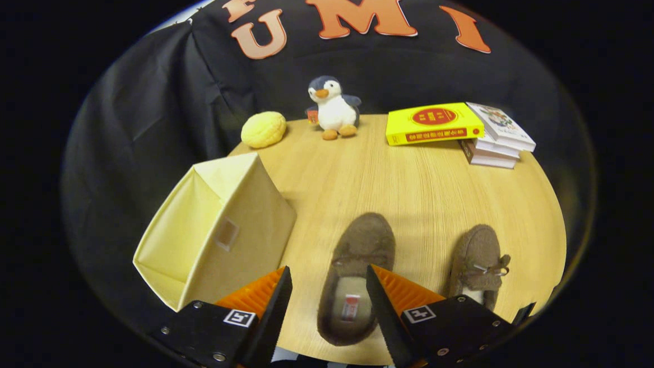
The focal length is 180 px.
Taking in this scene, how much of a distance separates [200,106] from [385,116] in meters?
0.948

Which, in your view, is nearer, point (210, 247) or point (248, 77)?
point (210, 247)

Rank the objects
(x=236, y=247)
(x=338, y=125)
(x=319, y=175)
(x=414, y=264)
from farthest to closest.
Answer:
(x=338, y=125) → (x=319, y=175) → (x=414, y=264) → (x=236, y=247)

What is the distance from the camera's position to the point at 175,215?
0.845 feet

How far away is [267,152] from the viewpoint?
59.6 cm

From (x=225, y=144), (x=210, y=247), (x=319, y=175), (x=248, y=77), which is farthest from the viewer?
(x=225, y=144)

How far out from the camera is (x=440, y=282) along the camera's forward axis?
20.4 centimetres

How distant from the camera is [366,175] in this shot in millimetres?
406

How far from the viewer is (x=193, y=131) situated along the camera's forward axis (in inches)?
31.40

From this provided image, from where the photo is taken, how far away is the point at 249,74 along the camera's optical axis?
74.9 cm

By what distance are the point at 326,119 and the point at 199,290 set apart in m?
0.554

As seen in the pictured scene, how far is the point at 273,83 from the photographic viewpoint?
0.766 meters

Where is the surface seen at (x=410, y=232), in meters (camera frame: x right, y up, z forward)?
(0.144, -0.093, 0.283)

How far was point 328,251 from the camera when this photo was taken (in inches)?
11.70

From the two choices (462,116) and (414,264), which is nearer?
(414,264)

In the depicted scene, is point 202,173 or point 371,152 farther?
point 371,152

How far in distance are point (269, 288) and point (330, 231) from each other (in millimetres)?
232

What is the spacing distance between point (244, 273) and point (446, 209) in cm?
35.7

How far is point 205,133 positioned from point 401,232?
3.516 feet

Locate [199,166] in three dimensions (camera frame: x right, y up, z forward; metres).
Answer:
(-0.253, 0.044, 0.301)

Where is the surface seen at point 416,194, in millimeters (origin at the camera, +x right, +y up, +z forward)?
(177, -21, 335)

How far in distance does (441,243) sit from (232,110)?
1.197m

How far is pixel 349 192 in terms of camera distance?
15.01 inches
